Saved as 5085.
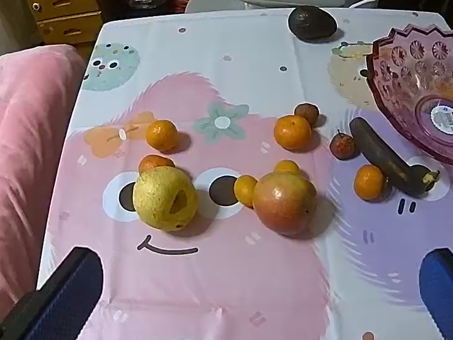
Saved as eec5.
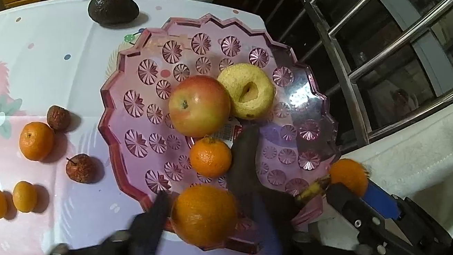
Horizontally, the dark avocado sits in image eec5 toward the left.
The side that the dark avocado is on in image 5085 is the right.
